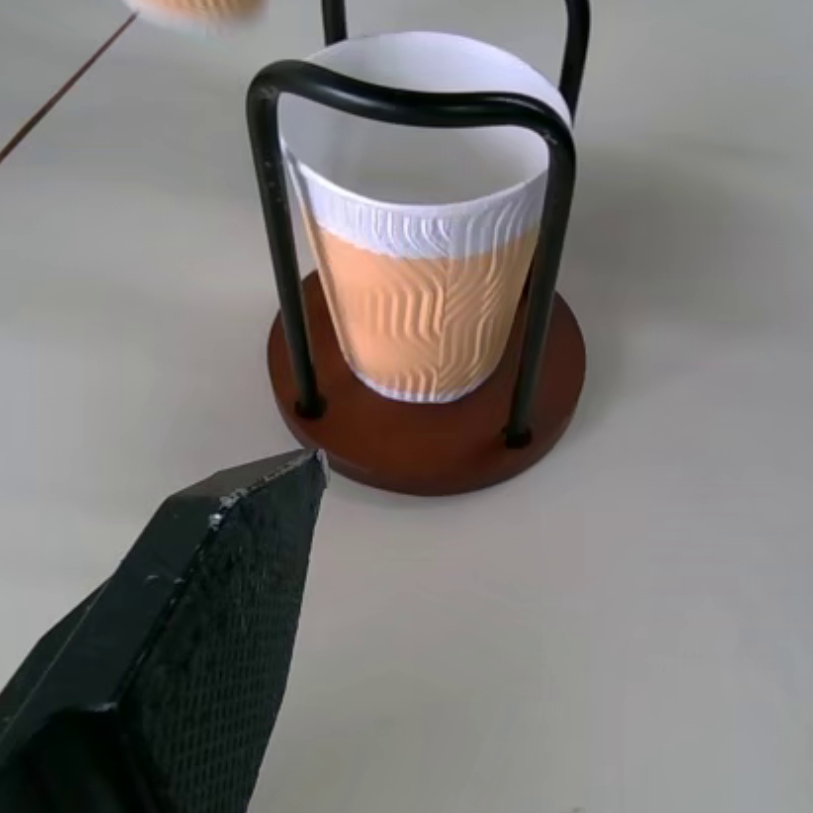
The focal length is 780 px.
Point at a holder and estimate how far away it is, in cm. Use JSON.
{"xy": [410, 448], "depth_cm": 23.7}
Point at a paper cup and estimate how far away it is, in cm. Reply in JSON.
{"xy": [418, 214], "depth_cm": 17.3}
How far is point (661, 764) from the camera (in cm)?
20.1
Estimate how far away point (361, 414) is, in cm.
24.1
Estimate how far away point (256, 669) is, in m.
0.076
